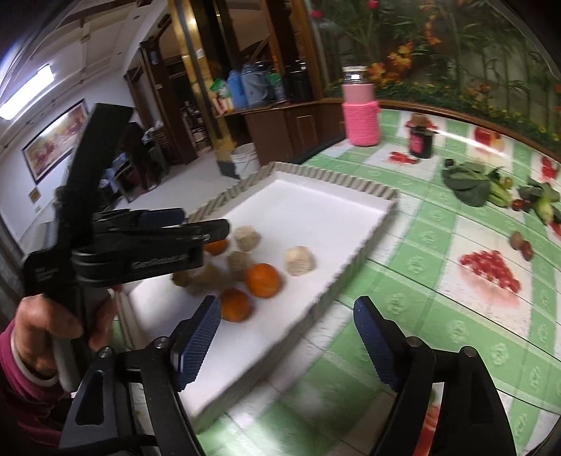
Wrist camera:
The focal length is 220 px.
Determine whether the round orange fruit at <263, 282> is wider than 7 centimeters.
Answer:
no
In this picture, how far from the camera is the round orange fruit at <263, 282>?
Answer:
~19 centimeters
